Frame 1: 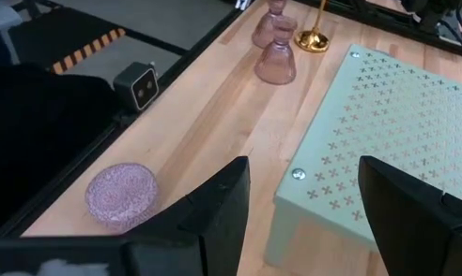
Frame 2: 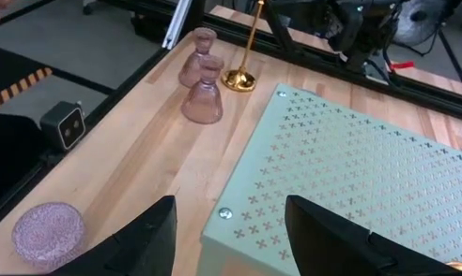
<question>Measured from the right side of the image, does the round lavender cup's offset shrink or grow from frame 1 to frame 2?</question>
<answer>grow</answer>
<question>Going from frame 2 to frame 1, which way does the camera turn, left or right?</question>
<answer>left</answer>
